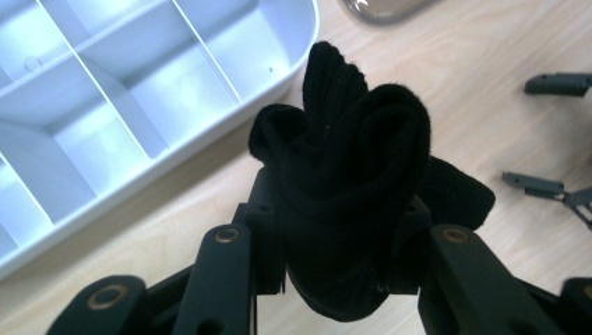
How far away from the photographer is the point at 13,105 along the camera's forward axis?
0.174 meters

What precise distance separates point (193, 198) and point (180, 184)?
14 mm

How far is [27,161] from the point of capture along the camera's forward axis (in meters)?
0.177

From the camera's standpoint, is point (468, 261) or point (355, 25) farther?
point (355, 25)

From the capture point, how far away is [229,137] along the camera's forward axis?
231 millimetres

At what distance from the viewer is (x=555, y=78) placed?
239 mm

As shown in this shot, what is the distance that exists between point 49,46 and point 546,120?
0.404m

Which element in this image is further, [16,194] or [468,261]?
[16,194]

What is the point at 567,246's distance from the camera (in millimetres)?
270

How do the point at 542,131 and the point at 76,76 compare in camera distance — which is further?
the point at 542,131

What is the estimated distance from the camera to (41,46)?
0.213 m

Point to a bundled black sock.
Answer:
(349, 182)

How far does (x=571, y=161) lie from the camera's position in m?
0.272

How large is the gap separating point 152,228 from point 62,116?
102mm

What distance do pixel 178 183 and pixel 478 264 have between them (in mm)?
207

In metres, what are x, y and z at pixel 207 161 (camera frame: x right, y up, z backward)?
(-0.067, 0.005, -0.229)

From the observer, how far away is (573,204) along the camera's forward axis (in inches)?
8.65

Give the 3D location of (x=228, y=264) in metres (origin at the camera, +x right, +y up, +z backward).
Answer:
(-0.014, -0.019, -0.061)
